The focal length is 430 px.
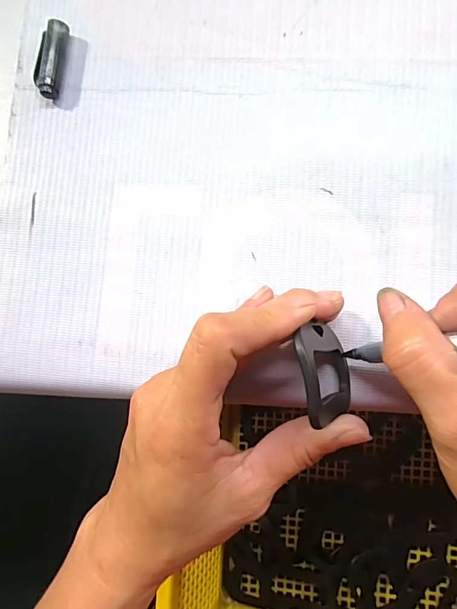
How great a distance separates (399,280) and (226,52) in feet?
0.488

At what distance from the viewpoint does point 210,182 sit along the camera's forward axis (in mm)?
220

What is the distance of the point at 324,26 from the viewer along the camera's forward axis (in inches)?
8.71

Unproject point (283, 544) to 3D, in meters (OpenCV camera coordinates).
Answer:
(0.047, 0.205, 0.366)

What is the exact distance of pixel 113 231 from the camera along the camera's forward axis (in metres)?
0.223

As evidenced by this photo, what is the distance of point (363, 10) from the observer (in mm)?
220

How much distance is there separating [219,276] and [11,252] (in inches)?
4.41

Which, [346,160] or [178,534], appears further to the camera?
[346,160]

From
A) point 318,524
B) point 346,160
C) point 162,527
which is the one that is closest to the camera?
point 162,527

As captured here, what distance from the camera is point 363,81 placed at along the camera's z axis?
0.711ft

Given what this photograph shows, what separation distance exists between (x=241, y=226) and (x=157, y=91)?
0.087 meters

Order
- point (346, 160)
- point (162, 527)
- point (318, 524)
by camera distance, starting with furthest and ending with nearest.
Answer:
point (318, 524)
point (346, 160)
point (162, 527)

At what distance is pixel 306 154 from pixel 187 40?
91mm

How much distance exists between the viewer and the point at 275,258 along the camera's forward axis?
21.3 centimetres

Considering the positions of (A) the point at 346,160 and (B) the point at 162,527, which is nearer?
(B) the point at 162,527

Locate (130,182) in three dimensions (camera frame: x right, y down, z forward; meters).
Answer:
(-0.051, -0.064, 0.224)

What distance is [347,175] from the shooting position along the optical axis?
0.213 m

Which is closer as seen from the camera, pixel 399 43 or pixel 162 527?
pixel 162 527

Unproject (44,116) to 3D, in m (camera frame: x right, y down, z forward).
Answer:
(-0.100, -0.102, 0.232)

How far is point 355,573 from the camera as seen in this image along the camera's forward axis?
344 millimetres

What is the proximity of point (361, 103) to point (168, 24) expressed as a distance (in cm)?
11.2

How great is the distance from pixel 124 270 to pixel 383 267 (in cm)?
13.0

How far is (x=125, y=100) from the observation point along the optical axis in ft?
0.752
